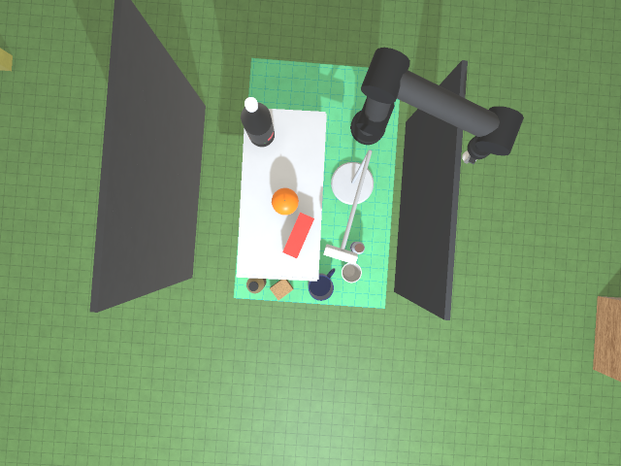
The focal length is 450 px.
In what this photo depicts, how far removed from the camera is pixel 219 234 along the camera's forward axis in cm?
228.8

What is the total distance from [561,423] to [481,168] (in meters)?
1.366

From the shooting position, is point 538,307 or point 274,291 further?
point 538,307

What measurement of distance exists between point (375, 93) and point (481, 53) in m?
1.521

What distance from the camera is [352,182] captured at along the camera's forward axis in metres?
1.570

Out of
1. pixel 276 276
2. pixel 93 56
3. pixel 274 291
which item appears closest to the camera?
pixel 276 276

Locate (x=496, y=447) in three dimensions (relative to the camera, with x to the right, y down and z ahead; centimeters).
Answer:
(94.6, 108.9, 230.9)

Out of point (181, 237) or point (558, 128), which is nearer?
point (181, 237)

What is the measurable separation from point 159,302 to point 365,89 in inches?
63.69

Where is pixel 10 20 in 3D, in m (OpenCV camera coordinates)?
(-1.507, -1.064, 2.276)

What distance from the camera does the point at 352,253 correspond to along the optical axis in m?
1.233

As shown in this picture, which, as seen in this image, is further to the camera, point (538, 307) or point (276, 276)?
point (538, 307)

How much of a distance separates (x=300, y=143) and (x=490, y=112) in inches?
20.61

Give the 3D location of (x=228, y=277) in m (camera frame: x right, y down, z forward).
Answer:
(-0.413, 0.222, 2.287)

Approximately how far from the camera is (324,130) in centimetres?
133.6

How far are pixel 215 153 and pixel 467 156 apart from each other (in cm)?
129.3

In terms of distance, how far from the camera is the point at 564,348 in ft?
7.626

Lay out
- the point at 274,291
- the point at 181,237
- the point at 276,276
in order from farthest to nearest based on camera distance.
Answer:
the point at 181,237 → the point at 274,291 → the point at 276,276

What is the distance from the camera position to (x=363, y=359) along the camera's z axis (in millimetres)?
2298

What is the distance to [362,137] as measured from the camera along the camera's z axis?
1573mm

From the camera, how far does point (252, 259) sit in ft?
4.349

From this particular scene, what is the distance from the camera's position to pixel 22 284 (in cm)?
226.1

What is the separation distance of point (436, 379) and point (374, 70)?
172.9cm
